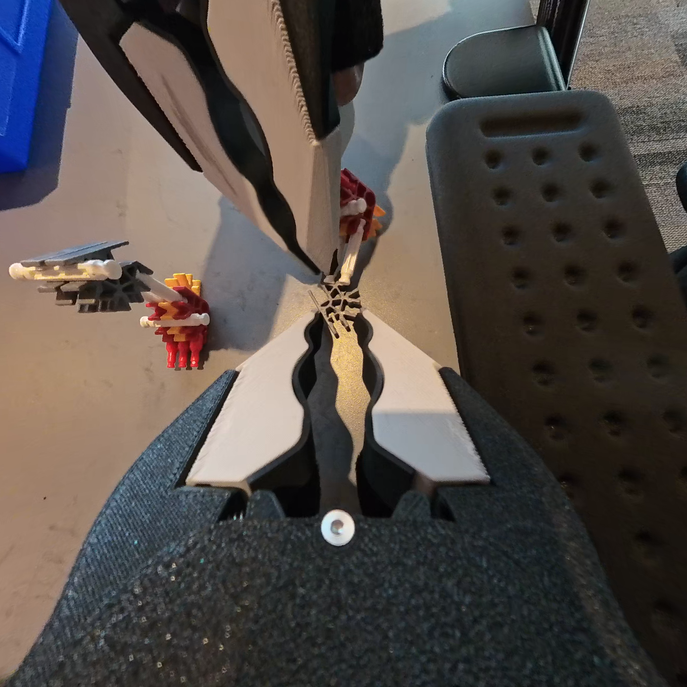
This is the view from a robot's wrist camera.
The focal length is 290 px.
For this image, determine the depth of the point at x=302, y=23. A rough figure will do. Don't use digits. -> Seven centimetres.
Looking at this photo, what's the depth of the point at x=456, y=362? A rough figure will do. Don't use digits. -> Fifteen centimetres.
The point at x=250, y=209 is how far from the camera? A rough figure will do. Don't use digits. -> Twelve centimetres.
